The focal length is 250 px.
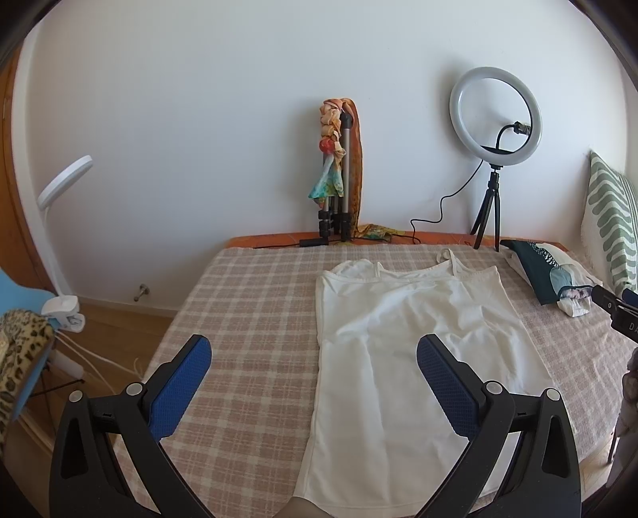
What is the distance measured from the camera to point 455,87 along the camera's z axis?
1.257ft

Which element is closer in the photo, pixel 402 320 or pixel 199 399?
pixel 199 399

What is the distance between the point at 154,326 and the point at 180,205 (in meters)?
0.532

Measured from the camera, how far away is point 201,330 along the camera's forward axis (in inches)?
14.31

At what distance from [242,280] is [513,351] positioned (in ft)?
1.635

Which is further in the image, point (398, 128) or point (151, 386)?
point (398, 128)

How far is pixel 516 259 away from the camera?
42.3 cm

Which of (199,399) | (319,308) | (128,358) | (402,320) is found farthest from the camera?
(128,358)

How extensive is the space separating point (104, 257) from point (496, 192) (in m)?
1.372

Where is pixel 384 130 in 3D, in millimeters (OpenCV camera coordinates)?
(163, -310, 493)

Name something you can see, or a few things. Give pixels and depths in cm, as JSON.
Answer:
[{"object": "white camisole", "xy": [403, 339], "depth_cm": 32.1}, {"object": "bed", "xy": [255, 319], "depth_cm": 38.2}]

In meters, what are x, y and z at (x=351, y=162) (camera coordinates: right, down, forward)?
(0.080, -0.225, 0.505)

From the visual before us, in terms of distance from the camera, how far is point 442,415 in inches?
8.36

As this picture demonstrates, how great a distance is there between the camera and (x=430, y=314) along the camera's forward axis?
0.352 meters

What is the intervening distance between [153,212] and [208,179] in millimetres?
236

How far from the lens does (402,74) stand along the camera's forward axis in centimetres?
41.1

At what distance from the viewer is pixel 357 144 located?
1.588ft

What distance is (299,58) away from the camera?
409 millimetres
